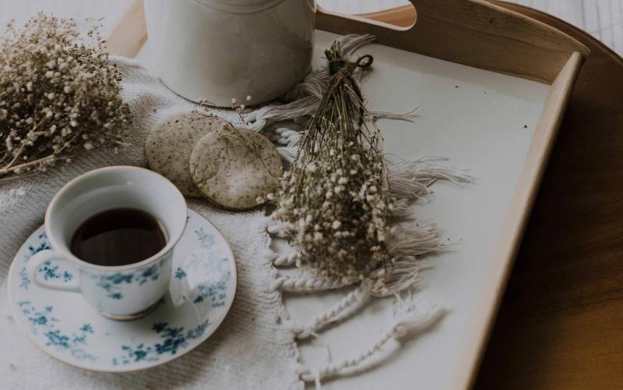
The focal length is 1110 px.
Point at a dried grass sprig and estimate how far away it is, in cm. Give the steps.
Position in the image: (339, 182)
Edges: (337, 42), (337, 276)
Size in the image = 276 − 42 = 234 px
Physical size ≈ 15.2 cm
Depth = focal length × physical size ÷ size in the image = 1110 × 15.2 ÷ 234 = 72.1 cm
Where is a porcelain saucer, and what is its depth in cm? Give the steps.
Position in the image: (135, 336)
Edges: (19, 325), (235, 289)
Size in the image = √((235 − 19)² + (325 − 289)²) = 219 px
Physical size ≈ 13.5 cm
Depth = focal length × physical size ÷ size in the image = 1110 × 13.5 ÷ 219 = 68.4 cm
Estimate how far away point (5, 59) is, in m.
0.720
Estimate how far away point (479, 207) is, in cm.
77.5
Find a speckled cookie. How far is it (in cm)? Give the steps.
Position in the image: (235, 168)
Edges: (190, 164), (282, 171)
Size in the image = √((282 − 190)² + (171 − 164)²) = 92 px
Physical size ≈ 6.3 cm
Depth = focal length × physical size ÷ size in the image = 1110 × 6.3 ÷ 92 = 76.0 cm
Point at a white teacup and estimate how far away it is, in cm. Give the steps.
Position in the image: (121, 278)
Edges: (93, 305), (135, 168)
Size in the image = √((135 − 93)² + (305 − 168)²) = 143 px
Physical size ≈ 8.6 cm
Depth = focal length × physical size ÷ size in the image = 1110 × 8.6 ÷ 143 = 66.8 cm
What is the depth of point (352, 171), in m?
0.712
